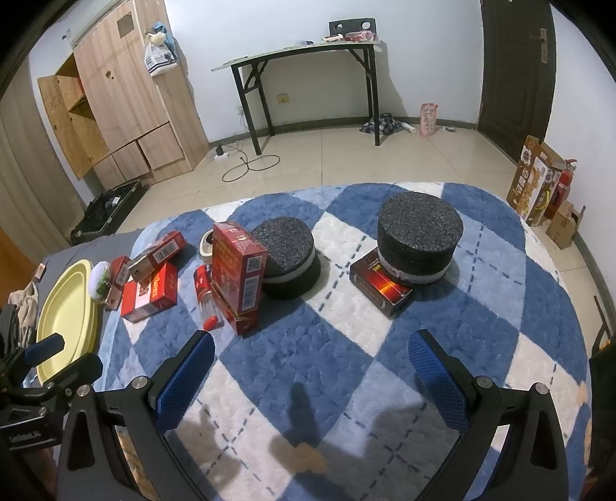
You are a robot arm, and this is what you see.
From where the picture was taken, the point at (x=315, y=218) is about 11in away.
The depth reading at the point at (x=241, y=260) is 7in.
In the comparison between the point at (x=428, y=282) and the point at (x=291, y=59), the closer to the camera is the point at (x=428, y=282).
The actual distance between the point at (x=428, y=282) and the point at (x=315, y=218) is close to 6in.
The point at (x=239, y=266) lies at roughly 7in from the camera.
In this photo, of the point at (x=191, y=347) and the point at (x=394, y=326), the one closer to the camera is the point at (x=191, y=347).
